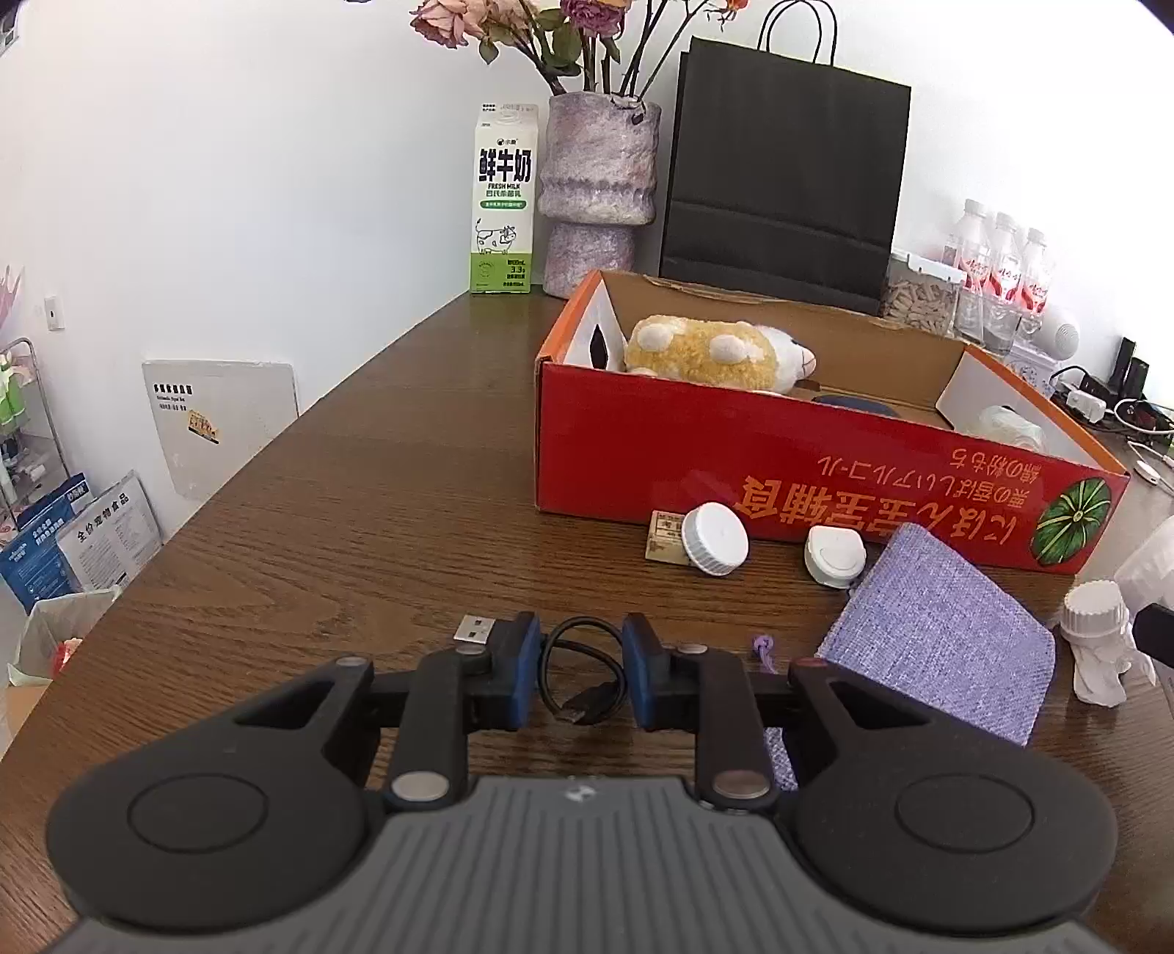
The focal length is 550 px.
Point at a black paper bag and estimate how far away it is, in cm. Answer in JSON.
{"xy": [789, 153], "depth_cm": 47.6}
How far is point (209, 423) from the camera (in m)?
0.891
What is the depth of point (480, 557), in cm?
22.2
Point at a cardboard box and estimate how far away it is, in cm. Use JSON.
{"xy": [625, 445], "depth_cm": 22.2}
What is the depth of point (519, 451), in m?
0.299
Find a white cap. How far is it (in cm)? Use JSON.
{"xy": [715, 538], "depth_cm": 21.4}
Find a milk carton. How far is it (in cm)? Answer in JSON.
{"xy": [507, 127], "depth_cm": 51.3}
